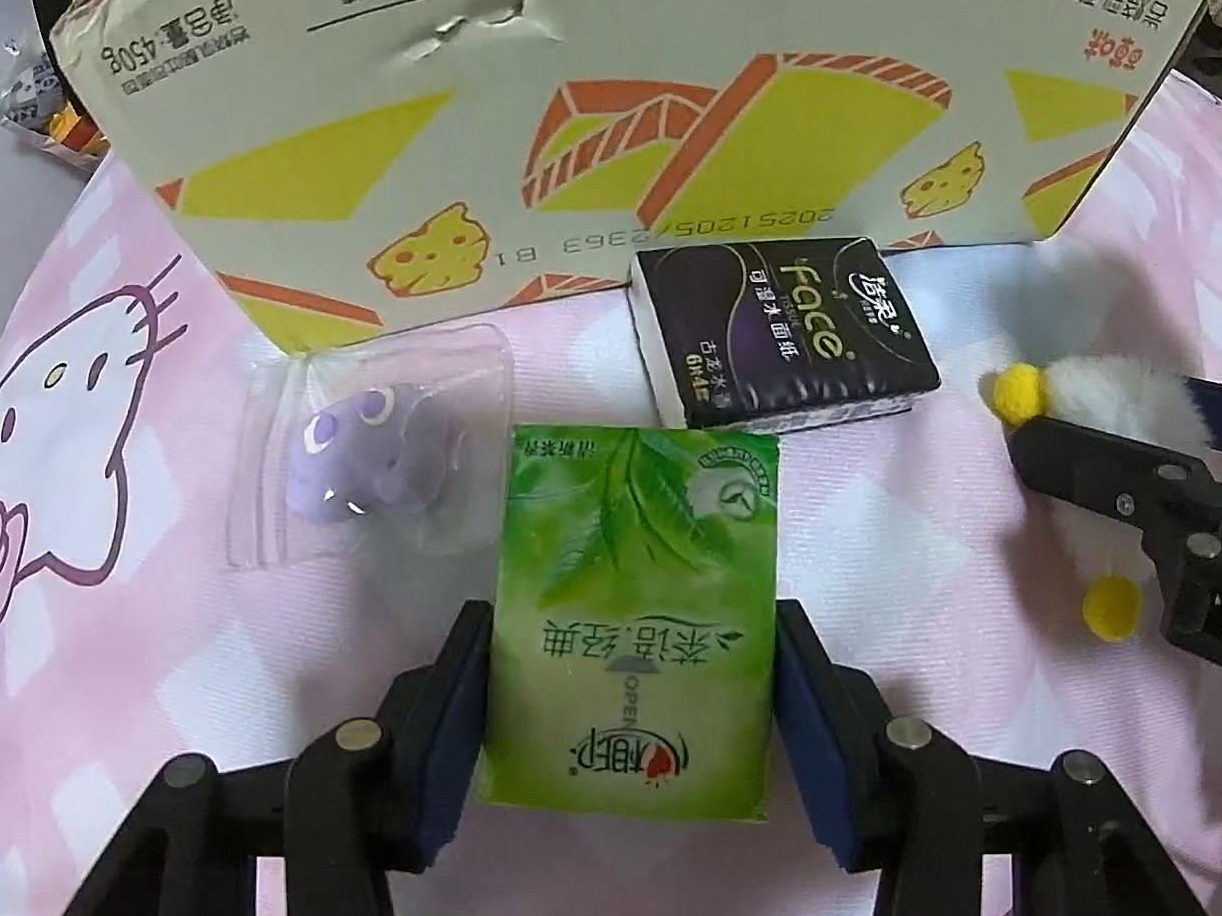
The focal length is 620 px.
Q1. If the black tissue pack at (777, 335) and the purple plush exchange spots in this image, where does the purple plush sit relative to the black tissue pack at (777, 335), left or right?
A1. right

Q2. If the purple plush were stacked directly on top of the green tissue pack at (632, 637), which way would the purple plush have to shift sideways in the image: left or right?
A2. right

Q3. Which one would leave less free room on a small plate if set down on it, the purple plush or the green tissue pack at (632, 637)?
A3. the green tissue pack

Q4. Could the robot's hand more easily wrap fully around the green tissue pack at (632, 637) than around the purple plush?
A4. no

